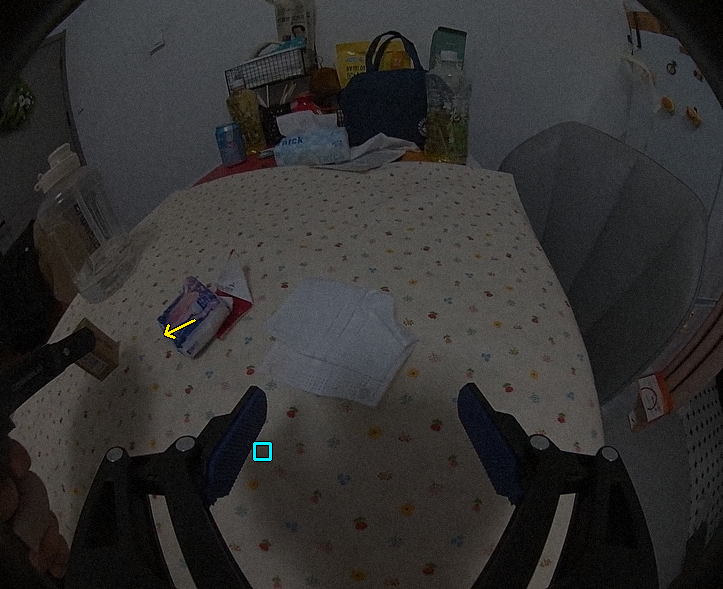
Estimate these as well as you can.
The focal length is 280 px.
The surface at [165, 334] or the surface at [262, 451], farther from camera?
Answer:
surface at [165, 334]
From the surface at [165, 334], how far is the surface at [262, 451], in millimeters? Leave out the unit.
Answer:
143
